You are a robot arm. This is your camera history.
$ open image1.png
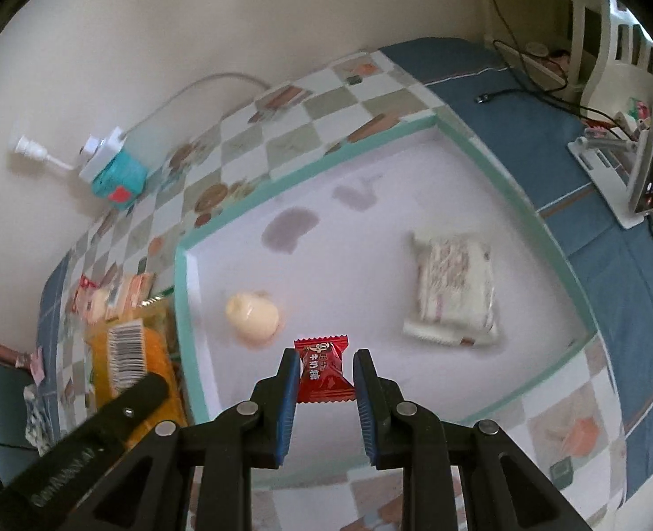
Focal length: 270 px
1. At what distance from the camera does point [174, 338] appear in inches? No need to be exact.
~9 in.
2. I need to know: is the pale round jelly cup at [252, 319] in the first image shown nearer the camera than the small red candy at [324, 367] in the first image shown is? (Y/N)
N.
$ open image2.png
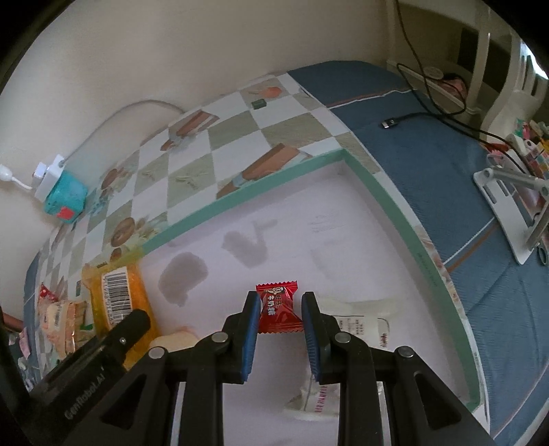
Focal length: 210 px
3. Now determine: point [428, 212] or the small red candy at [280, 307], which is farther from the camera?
Point [428, 212].
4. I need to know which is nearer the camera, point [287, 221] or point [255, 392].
Point [255, 392].
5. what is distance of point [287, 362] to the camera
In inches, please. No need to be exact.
~5 in.
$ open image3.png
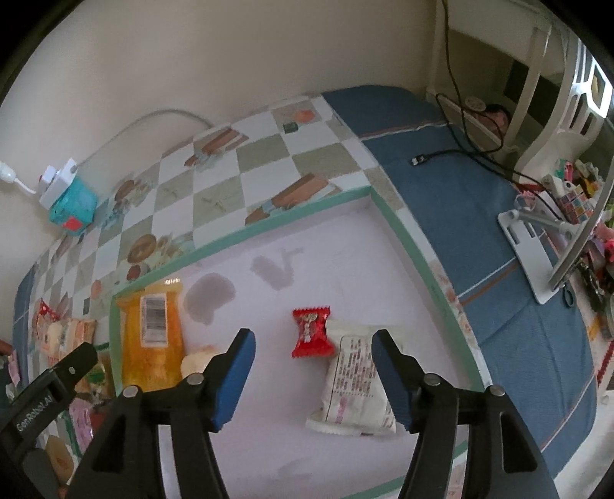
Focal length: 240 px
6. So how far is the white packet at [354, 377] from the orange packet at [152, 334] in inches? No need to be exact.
~6 in.
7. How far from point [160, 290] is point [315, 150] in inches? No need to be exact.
~9 in.
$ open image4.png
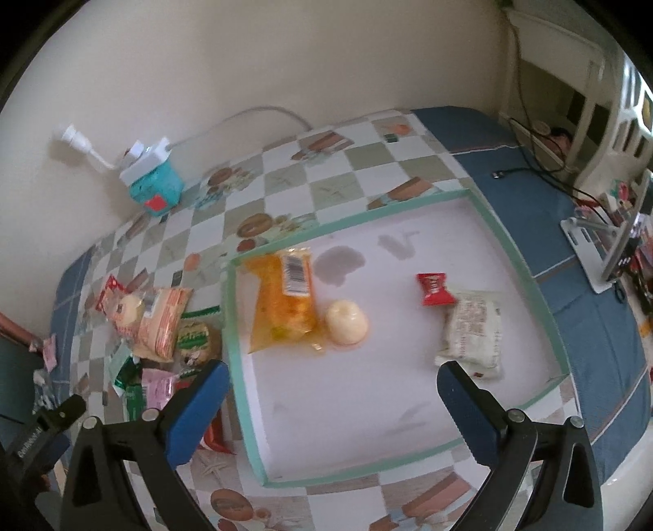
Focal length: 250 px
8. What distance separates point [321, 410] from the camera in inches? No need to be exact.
~8 in.
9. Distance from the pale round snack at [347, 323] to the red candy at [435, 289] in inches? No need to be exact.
~3 in.
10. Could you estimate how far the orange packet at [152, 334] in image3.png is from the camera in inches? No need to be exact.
~6 in.
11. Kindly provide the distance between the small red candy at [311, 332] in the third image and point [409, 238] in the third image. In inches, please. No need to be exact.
~4 in.
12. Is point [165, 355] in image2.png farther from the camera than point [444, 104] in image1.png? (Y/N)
N.
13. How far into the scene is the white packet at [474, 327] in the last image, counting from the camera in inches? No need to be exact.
~7 in.
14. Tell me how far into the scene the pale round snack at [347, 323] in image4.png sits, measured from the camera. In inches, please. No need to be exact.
~8 in.
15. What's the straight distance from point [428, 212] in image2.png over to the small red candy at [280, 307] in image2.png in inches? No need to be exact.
~6 in.
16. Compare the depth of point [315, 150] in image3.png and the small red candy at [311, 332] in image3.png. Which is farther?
Point [315, 150] in image3.png.
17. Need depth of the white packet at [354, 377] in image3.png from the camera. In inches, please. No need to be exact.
~6 in.
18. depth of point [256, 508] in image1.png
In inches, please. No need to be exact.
~6 in.
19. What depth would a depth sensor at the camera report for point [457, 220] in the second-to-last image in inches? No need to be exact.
~8 in.
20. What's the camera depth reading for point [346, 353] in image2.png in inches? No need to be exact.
~3 in.
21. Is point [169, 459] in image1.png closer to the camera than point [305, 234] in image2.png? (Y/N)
Y.
